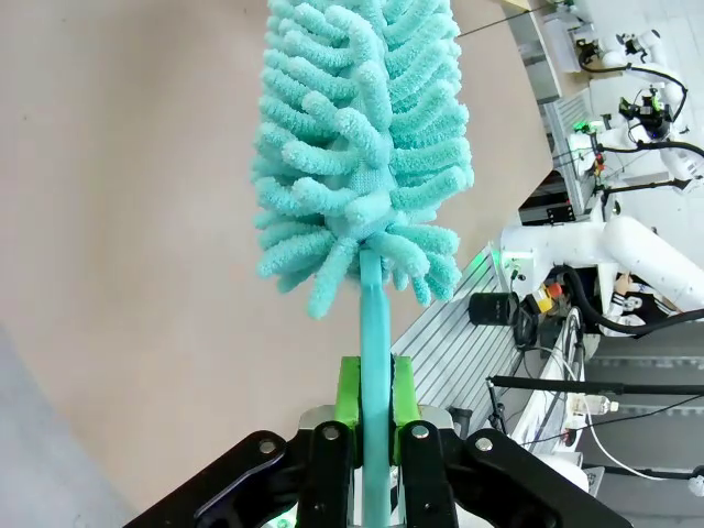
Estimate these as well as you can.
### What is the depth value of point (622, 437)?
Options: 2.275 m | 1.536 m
2.275 m

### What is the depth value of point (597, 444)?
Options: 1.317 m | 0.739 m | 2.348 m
2.348 m

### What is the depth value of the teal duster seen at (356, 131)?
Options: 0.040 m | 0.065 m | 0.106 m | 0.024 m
0.106 m

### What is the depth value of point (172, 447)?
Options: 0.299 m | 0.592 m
0.299 m

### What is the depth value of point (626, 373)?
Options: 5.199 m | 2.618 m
2.618 m

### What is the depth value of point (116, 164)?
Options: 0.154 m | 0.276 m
0.276 m

